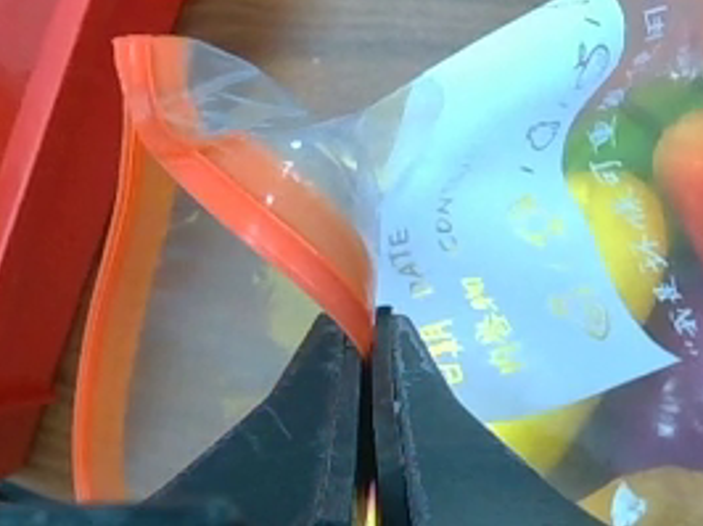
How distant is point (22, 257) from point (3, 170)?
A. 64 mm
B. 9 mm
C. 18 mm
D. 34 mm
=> D. 34 mm
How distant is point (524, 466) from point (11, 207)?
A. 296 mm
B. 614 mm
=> A. 296 mm
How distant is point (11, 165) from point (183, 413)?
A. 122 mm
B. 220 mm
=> A. 122 mm
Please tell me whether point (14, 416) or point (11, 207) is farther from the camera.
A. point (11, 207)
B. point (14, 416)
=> B. point (14, 416)
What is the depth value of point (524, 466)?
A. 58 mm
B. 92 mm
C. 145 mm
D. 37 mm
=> B. 92 mm
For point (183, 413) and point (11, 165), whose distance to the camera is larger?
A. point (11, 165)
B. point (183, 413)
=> B. point (183, 413)
